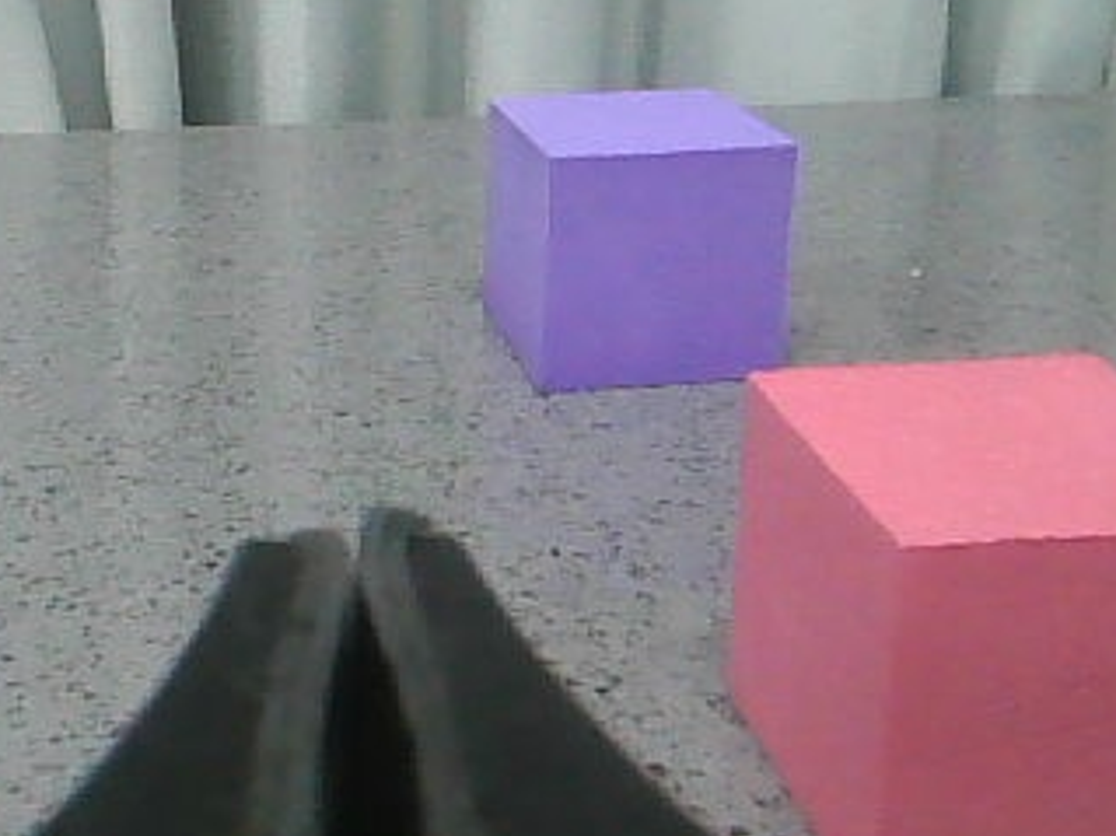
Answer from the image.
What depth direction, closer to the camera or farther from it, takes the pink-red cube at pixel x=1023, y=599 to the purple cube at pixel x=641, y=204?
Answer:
Farther
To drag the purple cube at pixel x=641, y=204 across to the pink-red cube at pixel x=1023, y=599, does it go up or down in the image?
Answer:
Down
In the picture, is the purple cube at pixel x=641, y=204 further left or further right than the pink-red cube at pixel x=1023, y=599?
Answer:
Left
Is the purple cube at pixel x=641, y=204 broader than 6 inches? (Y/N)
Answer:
N
